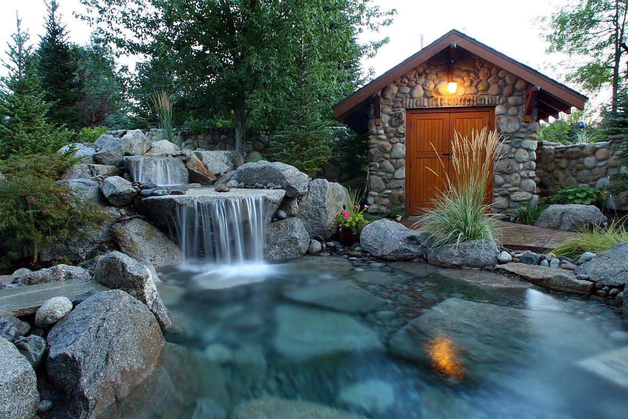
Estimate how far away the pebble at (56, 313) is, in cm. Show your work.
Edges: (35, 324), (69, 298)
Actual span ~ 27.4 cm
Span in the image = sqrt((69 - 35)**2 + (324 - 298)**2) = 43 px
Focal length ~ 370 px
Distance from the camera = focal length * actual span / span in the image = 370 * 27.4 / 43 = 235.8 cm
